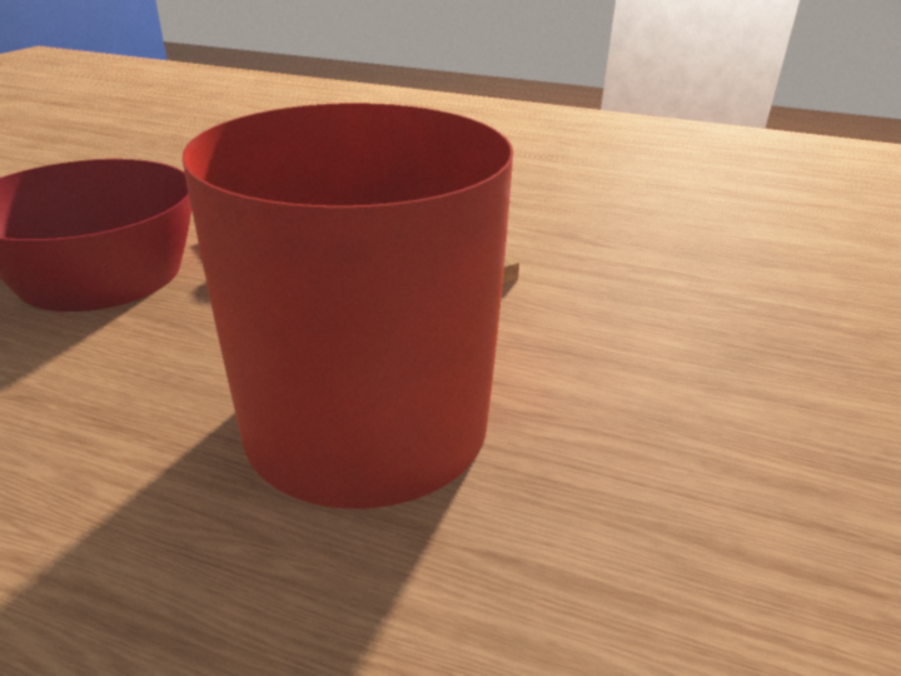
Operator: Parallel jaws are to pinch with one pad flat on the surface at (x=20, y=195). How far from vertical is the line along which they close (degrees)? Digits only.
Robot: 75
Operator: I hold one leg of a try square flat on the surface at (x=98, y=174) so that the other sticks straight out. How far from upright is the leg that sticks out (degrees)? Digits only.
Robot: 76
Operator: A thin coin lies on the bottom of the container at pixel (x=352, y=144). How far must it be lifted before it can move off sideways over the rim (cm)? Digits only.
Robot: 14.6
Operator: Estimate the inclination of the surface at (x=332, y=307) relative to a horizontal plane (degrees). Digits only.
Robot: 89
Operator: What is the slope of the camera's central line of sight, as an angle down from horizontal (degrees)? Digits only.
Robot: 33
